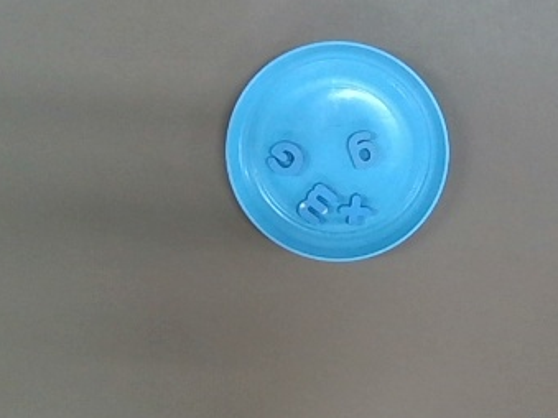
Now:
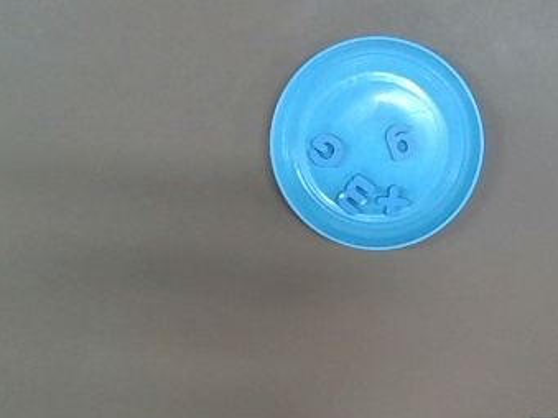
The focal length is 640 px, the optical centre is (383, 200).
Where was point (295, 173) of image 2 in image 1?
[254, 185]
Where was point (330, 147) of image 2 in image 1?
[289, 155]
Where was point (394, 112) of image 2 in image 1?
[356, 119]
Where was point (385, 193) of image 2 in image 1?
[348, 202]
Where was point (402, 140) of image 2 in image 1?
[365, 148]
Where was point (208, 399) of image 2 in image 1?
[170, 409]
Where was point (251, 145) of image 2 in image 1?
[206, 153]
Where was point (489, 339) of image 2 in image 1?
[455, 345]
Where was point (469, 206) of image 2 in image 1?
[435, 214]
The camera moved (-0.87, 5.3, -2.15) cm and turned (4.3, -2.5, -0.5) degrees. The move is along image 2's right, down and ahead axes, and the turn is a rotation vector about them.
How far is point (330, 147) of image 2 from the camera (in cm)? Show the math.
Match in image 1: (289, 155)
Lens distortion: small
With the camera's turn undone = (289, 155) rotated by (-4.3, 2.5, 0.5) degrees = (318, 203)
Shift in y = 203 - 147 = 56 px
Pixels from centre = 203 - 200 = 3 px
Depth = (focal length * move down - pixels from centre * move ahead) / shift = (640 * 5.3 - 3 * (-2.15)) / 56 = (3392 - (-6.45)) / 56 = 3398.45 / 56 = 60.7 cm
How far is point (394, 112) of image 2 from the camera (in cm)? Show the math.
Match in image 1: (356, 119)
Lens distortion: small
With the camera's turn undone = (356, 119) rotated by (-4.3, 2.5, 0.5) degrees = (385, 167)
Shift in y = 167 - 112 = 55 px
Pixels from centre = 167 - 200 = -33 px
Depth = (focal length * move down - pixels from centre * move ahead) / shift = (640 * 5.3 - (-33) * (-2.15)) / 55 = (3392 - 70.95) / 55 = 3321.05 / 55 = 60.4 cm
